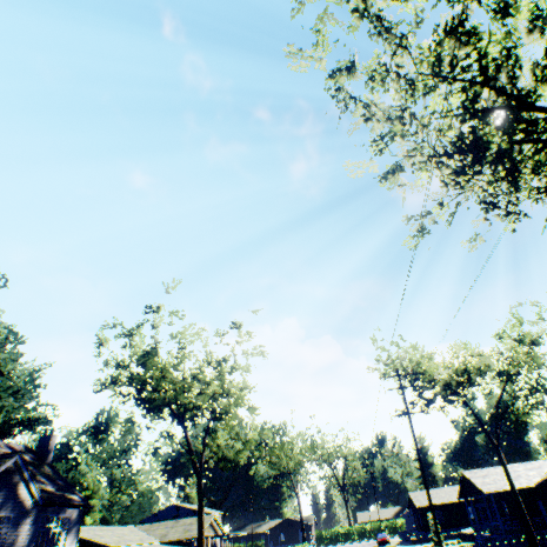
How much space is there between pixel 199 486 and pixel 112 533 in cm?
1673

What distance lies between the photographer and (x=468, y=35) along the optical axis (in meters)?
9.63

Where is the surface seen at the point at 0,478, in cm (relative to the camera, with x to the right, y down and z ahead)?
(-1437, 1103, 2182)

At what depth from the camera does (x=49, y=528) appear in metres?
24.4

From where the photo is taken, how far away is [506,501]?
39.9 meters

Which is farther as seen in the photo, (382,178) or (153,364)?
(153,364)

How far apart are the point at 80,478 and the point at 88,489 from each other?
4147 millimetres

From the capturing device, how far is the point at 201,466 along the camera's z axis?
112ft

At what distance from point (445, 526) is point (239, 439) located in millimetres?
37757

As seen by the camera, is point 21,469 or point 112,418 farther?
point 112,418

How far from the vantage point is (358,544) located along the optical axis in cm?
7025

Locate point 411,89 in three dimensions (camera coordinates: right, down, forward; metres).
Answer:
(4.13, -5.39, 10.76)

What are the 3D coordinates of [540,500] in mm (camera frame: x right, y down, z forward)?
(25164, 21296, 32184)

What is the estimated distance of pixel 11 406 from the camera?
5777 cm

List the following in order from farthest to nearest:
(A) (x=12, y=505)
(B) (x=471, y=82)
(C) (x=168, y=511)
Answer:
1. (C) (x=168, y=511)
2. (A) (x=12, y=505)
3. (B) (x=471, y=82)

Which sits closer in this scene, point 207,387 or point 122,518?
point 207,387

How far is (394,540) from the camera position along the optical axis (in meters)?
63.2

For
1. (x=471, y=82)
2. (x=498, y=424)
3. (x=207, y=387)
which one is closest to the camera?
(x=471, y=82)

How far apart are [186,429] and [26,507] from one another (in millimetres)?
11611

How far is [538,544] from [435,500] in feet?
116

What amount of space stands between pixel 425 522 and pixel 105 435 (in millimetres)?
64334

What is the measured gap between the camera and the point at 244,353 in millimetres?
32892

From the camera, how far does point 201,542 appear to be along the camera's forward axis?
3048 centimetres
